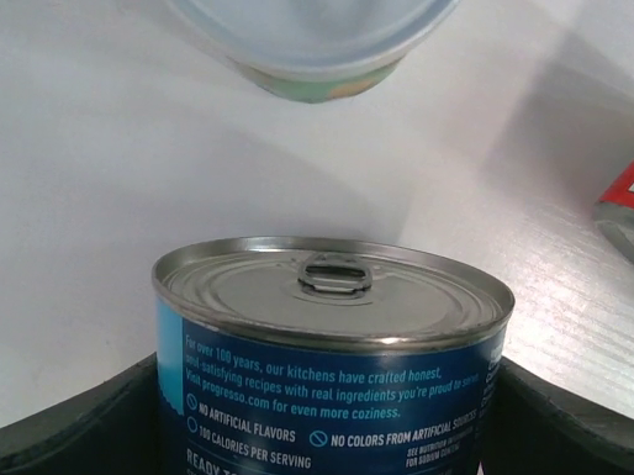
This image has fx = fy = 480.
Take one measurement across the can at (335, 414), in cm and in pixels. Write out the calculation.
Actual size ≈ 6.9 cm
Edges: (160, 414), (485, 414)
Size in the image = 485 - 160 = 325 px
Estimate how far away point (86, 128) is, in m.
0.15
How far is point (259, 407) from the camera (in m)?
0.08
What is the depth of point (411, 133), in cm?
15.4
